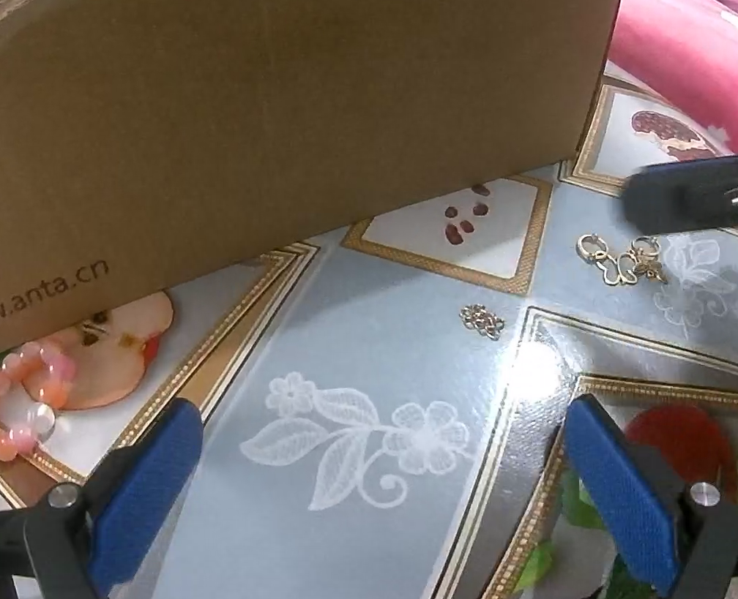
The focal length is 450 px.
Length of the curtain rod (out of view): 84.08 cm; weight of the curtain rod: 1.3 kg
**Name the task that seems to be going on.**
Possibly picking up or sorting small jewelry

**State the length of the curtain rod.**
The curtain rod is 84.08 cm long.

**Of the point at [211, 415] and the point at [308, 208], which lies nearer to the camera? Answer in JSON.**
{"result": "point at [211, 415]"}

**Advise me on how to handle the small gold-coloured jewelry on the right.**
Pinch it gently and avoid bending it

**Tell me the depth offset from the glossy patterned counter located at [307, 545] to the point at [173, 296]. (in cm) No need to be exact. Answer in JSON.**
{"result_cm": 5}

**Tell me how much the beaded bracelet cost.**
I can't tell the bracelet's price from the photo.

